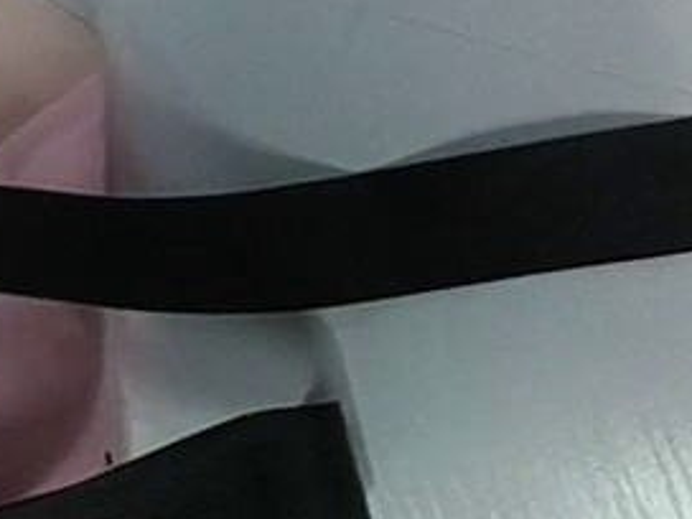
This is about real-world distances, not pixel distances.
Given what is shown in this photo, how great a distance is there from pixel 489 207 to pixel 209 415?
0.076 m

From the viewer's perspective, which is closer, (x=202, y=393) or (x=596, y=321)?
(x=596, y=321)

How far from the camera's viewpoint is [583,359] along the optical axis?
167mm

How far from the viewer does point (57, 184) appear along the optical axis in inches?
6.75

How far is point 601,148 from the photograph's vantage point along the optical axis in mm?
159

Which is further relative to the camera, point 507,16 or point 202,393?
point 202,393

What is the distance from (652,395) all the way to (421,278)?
5.2cm

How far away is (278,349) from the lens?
0.599 ft

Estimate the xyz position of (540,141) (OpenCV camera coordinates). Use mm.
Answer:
(37, -22, 163)

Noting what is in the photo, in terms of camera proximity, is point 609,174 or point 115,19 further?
point 115,19

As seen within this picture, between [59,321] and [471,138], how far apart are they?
0.306 feet

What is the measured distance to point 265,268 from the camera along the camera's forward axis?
0.179 m

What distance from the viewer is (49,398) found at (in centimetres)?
18.1

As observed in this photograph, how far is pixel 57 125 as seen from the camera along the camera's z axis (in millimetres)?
172

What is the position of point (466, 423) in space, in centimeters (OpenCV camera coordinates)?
(2.4, 3.3, 17.5)

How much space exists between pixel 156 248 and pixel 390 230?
49 millimetres

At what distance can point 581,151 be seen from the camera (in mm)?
160

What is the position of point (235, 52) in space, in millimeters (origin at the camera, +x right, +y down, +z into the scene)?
(-23, -42, 176)

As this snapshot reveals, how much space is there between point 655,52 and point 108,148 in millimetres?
115

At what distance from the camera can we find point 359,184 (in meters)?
0.173

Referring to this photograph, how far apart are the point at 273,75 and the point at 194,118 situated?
0.020 m
